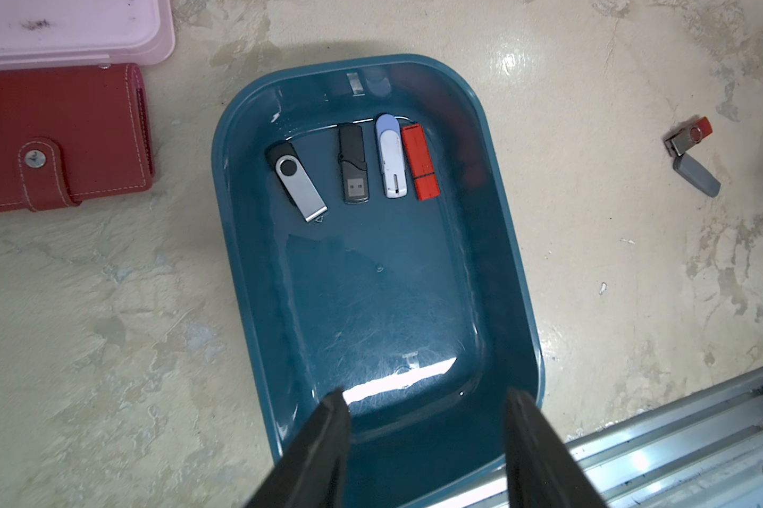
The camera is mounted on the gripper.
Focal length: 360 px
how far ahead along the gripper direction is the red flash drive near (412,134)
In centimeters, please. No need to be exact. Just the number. 21
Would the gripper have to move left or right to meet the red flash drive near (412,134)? left
